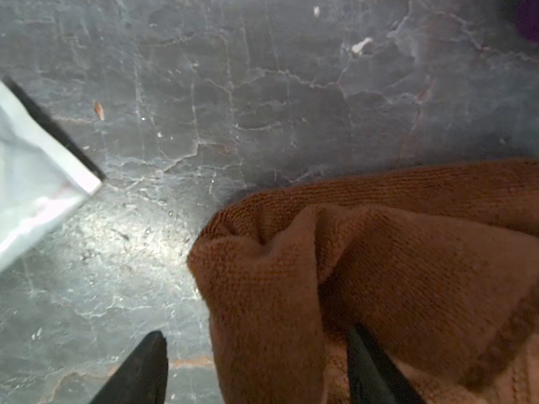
To grasp the bunched brown cloth at (408, 270), the jaws have to slide right.
The up/down move of the end effector in its own frame that lines it up with the bunched brown cloth at (408, 270) is 30 mm up.
Depth-wise, along the approach, the bunched brown cloth at (408, 270) lies in front of the fingers by 5 mm.
